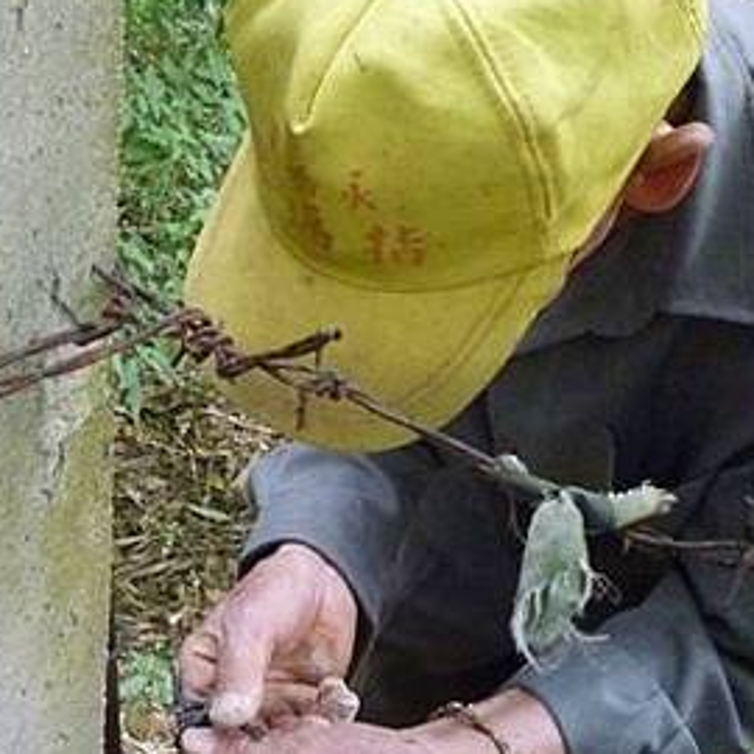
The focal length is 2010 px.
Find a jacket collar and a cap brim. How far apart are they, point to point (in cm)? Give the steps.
Jacket collar: pixel (691, 235), depth ~ 84.9 cm
Cap brim: pixel (370, 325), depth ~ 77.3 cm
Difference in the image plane ~ 14.9 cm
Depth difference = 84.9 - 77.3 = 7.6 cm
Distance = sqrt(difference in the image plane**2 + depth difference**2) = sqrt(14.9**2 + 7.6**2) = 16.7 cm
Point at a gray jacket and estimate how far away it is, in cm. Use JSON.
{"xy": [713, 409], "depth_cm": 91.8}
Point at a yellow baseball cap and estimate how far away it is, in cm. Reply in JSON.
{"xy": [448, 96], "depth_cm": 70.3}
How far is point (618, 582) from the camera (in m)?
1.041
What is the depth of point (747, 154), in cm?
84.3
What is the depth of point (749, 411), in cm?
89.3
